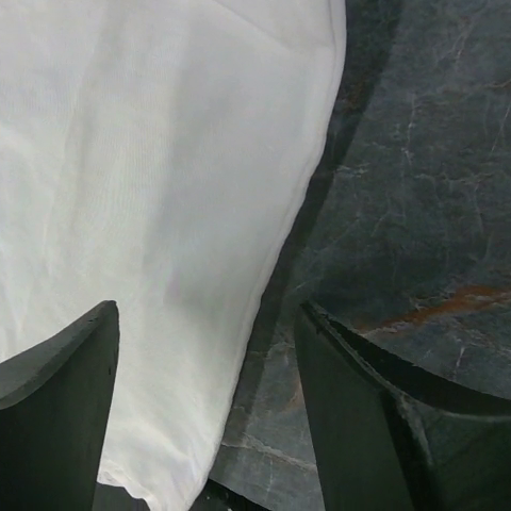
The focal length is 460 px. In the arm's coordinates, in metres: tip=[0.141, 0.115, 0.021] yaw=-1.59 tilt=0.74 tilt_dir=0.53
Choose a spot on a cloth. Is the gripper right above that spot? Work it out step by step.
Cloth: at (29, 160)
Where the gripper would land: (227, 292)
Gap right in the picture ≈ -0.088 m
Gap up in the picture ≈ 0.043 m
Picture right, in the arm's axes = (cos(yaw), sin(yaw)) = (cos(-1.59), sin(-1.59)) = (-0.019, -1.000)
Picture up, in the arm's axes = (-sin(yaw), cos(yaw)) = (1.000, -0.019)
Move = gap right · picture right + gap up · picture up = -0.088 · (-0.019, -1.000) + 0.043 · (1.000, -0.019) = (0.045, 0.087) m
New position = tip + move = (0.141, 0.115) + (0.045, 0.087) = (0.186, 0.202) m
Length of the move = √(0.045² + 0.087²) = 0.098 m
Lined up (within 0.02 m)? 0.098 ≥ 0.02, so no
